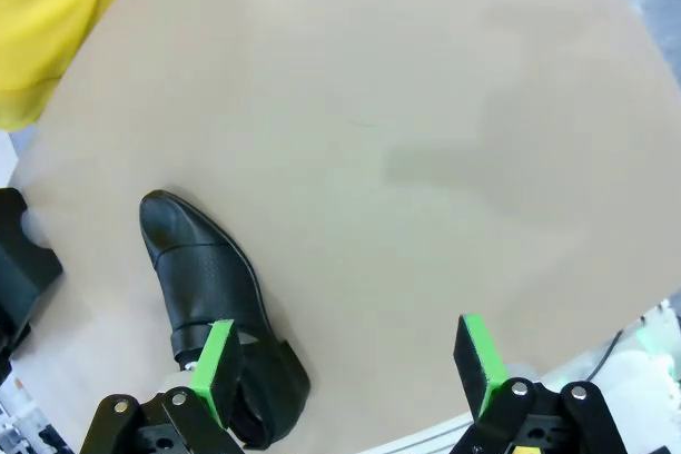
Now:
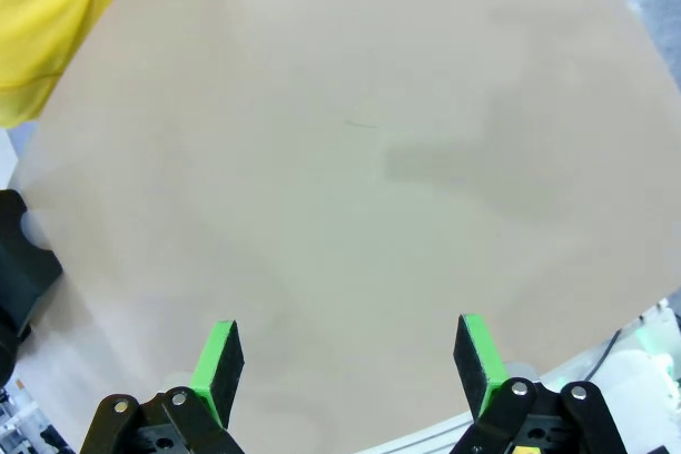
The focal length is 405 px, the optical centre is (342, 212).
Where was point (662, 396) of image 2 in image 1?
[663, 397]
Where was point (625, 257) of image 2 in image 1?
[627, 257]
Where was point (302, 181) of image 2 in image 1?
[304, 181]
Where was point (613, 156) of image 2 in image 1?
[615, 156]
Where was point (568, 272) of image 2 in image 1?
[569, 272]
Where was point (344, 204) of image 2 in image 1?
[346, 203]
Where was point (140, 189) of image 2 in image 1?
[142, 188]
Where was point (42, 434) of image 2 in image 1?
[41, 434]
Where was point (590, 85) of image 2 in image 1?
[592, 85]
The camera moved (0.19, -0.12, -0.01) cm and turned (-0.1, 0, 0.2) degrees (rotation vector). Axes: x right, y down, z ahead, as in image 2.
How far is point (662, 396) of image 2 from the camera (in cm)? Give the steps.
Same point in image 1: (663, 397)
Lens distortion: too large to triangulate
Estimated depth ≈ 34.2 cm
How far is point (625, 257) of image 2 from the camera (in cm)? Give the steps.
Same point in image 1: (627, 257)
Lens distortion: too large to triangulate
Estimated depth ≈ 29.9 cm
